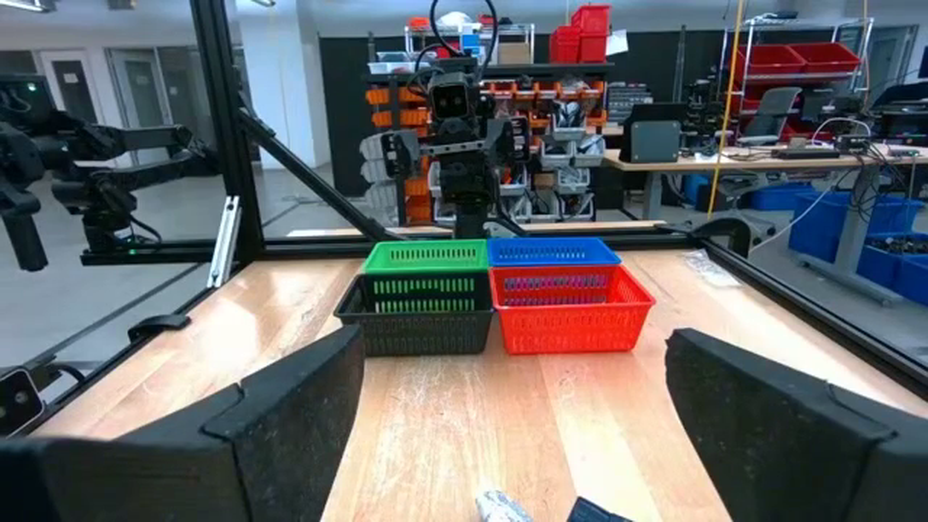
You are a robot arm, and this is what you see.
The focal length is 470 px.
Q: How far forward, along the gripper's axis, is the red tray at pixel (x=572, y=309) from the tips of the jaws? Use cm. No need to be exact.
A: 29
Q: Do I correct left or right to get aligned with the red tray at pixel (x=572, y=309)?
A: right
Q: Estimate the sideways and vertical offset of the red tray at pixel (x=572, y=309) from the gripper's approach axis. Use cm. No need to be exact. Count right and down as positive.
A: (8, 13)
